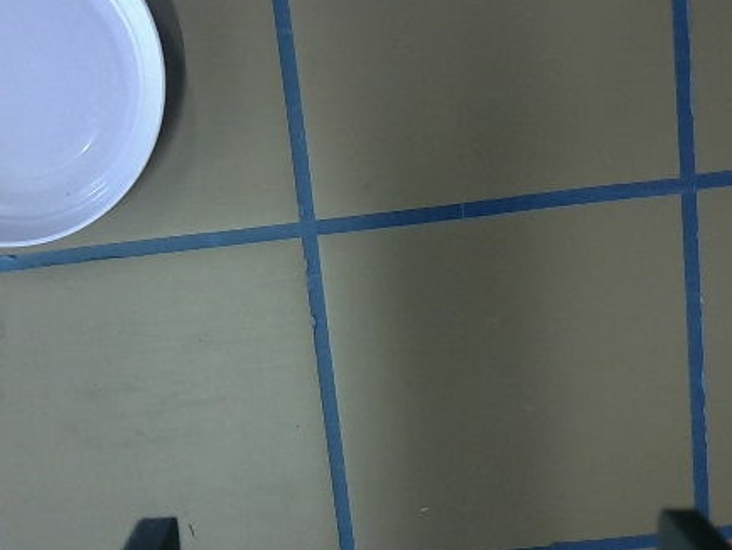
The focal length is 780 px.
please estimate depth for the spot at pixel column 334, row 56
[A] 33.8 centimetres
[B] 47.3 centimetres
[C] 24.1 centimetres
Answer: [B] 47.3 centimetres
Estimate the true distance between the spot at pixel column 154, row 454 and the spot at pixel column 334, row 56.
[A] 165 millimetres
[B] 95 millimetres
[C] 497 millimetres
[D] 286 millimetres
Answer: [D] 286 millimetres
